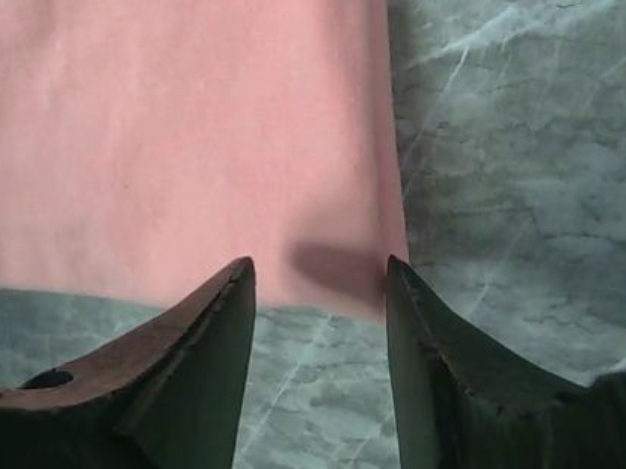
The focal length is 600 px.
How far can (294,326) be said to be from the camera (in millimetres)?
209

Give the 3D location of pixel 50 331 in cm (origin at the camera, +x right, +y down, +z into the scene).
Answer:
(-12.1, 4.4, 28.0)

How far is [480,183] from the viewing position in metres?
0.158

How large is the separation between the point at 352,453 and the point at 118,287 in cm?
10.3

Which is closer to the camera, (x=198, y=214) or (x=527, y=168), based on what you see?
(x=527, y=168)

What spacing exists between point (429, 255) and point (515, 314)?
2.9cm

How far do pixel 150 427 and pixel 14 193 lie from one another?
17.0 cm

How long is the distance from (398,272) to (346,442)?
0.111 meters

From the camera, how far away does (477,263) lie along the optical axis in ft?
0.549

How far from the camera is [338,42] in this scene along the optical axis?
139 millimetres

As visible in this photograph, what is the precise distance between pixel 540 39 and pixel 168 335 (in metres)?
0.107

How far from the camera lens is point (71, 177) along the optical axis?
198mm

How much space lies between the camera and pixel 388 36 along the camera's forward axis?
0.154 m

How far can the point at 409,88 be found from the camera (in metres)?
0.157

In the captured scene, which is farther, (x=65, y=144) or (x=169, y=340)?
(x=65, y=144)

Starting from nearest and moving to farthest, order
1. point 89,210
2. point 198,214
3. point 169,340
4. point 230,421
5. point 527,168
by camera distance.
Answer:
point 169,340, point 230,421, point 527,168, point 198,214, point 89,210

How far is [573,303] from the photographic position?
15.9cm

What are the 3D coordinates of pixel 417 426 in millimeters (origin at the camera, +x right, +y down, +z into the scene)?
(16, 29, 90)

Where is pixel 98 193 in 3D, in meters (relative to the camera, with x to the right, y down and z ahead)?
(-0.070, -0.013, 0.196)

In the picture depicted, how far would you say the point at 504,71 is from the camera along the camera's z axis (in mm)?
144

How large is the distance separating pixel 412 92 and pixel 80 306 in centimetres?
17.9

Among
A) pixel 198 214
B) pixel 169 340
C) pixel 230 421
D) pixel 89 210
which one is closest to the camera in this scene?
pixel 169 340

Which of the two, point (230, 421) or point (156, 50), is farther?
point (156, 50)
